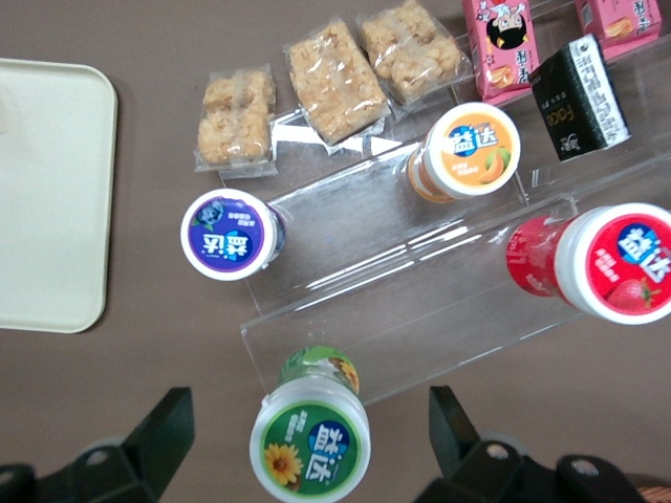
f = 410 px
The direct distance between point <203, 193> and the green gum at <310, 444> works out to 30.0 centimeters.
The green gum at <310, 444> lies at roughly 17.8 centimeters from the camera.
The Euclidean distance from point <120, 58> to point <379, 186> measures 29.2 centimeters.
By my estimate, point <587, 71> is 26.2 centimeters from the camera.
Point <446, 436> appears at a camera distance of 11.5 centimeters.
Looking through the camera, point <203, 193> is about 40.9 centimeters away.
